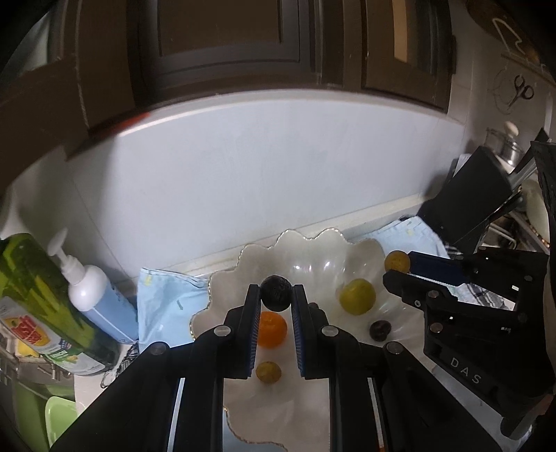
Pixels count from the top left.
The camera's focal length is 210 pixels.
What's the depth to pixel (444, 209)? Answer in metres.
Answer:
Estimated at 0.339 metres.
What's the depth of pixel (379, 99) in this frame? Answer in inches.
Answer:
About 10.2 inches from the camera.
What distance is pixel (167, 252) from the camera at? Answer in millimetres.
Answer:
I'd say 253 millimetres.
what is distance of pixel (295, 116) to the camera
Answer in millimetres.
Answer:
208 millimetres, roughly.
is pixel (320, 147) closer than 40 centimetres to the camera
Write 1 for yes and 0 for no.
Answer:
1
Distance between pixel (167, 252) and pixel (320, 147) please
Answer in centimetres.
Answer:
23.6 centimetres
